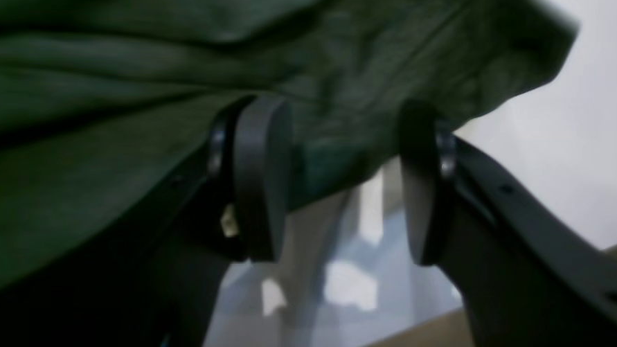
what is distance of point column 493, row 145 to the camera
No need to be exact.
About 0.14 meters.
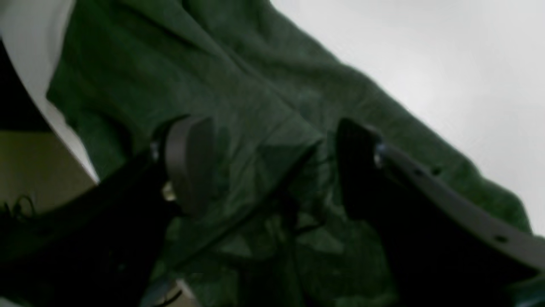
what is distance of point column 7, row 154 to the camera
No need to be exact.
About 1.62 meters.
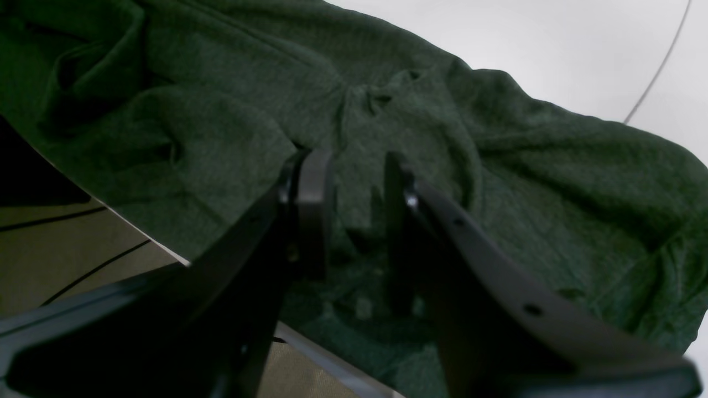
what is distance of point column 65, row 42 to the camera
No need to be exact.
About 0.20 meters.
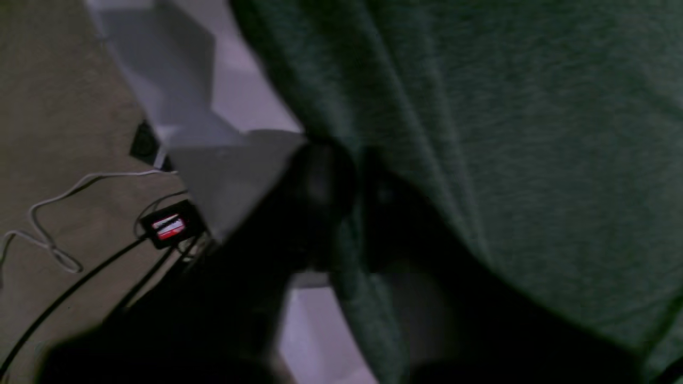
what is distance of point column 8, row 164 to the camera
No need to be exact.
About 0.77 meters.
